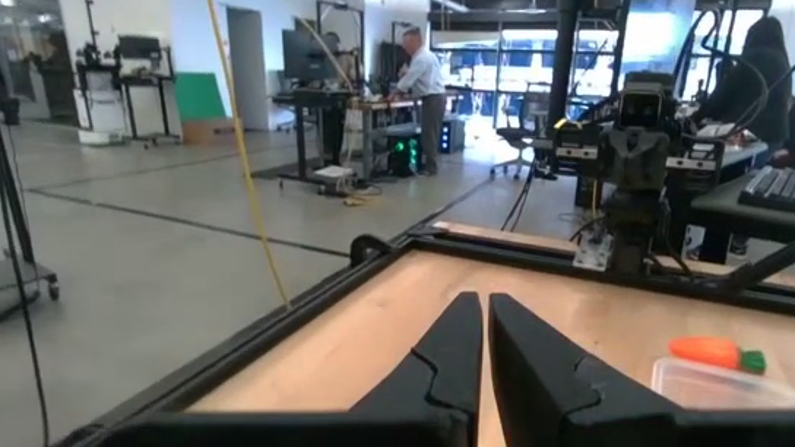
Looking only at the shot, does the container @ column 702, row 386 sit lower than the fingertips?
Yes.
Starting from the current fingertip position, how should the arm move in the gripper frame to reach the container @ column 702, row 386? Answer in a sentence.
The container is 22.5 centimeters to the right, 22.3 centimeters down and 26.2 centimeters forward.
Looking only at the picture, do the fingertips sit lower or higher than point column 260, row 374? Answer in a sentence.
The fingertips are higher in the picture.
